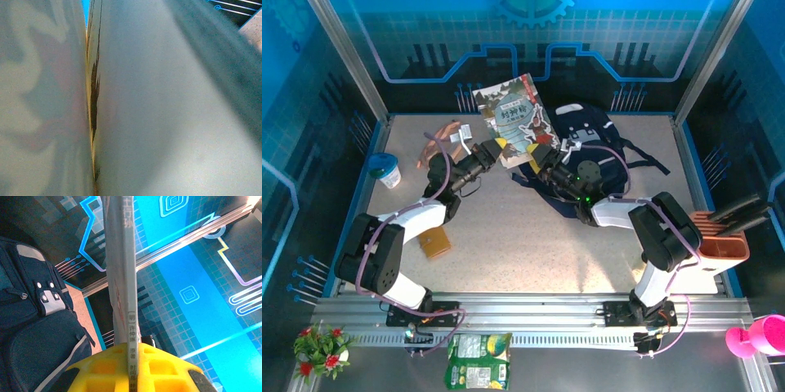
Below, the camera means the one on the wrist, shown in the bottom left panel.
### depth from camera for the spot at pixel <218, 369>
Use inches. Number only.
26.1

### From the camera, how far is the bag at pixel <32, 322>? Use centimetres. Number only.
31.2

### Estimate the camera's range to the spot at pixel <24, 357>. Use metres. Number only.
0.264

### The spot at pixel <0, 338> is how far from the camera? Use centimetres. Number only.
25.2

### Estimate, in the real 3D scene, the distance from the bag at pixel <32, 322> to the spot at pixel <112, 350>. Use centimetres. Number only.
29.9

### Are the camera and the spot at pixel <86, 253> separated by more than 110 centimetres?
no

